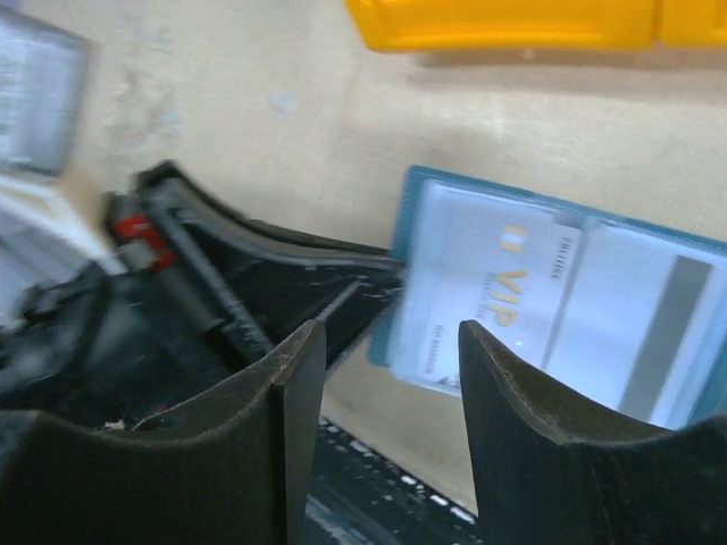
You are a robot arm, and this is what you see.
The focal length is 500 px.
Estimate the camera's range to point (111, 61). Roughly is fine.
Looks like 39 cm.
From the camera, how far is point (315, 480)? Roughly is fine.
33 cm, roughly.
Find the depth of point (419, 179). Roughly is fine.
The camera is 23 cm from point (419, 179).
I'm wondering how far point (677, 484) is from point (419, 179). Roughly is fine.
My estimate is 20 cm.
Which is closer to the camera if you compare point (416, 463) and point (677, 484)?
Point (677, 484), it seems.
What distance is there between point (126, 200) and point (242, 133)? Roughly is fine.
16 cm or so.
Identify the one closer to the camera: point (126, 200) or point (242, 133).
It's point (126, 200).
